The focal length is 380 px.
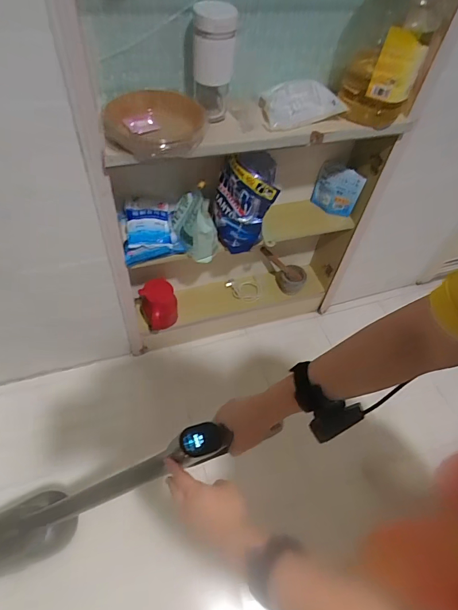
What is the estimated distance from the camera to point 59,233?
0.905m

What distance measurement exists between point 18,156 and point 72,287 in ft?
1.317

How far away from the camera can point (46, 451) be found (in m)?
1.167

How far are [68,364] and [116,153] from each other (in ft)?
2.948

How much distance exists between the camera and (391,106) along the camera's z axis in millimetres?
825

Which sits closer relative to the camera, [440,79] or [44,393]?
[440,79]

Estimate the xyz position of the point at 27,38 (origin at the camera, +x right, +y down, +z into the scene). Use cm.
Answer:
(-30.7, -40.7, 58.0)

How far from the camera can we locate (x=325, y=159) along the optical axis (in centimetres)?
107.7

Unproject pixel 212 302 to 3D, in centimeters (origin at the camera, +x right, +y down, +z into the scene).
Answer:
(-6.2, -0.7, 138.7)

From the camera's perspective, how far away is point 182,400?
1342 millimetres

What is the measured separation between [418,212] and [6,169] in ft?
3.747

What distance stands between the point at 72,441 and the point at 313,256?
41.39 inches

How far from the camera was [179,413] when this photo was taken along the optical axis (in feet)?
4.339

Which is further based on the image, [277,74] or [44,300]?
[44,300]

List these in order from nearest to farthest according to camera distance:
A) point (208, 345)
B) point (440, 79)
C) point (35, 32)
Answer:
1. point (35, 32)
2. point (440, 79)
3. point (208, 345)

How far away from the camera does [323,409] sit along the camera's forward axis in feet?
1.620

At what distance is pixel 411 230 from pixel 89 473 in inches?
51.52

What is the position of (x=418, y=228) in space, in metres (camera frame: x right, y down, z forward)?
(0.639, -0.258, 1.279)

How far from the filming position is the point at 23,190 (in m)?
0.803

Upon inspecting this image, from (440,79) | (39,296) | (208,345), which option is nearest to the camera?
(440,79)

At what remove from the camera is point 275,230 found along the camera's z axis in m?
1.105

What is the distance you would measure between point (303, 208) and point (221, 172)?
35.1 cm

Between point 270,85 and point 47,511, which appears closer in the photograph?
point 47,511
